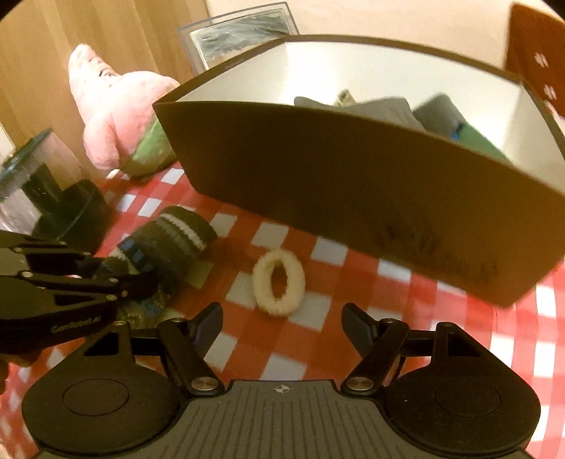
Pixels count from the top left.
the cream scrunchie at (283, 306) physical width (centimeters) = 3.8
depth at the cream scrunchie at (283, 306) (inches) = 7.0
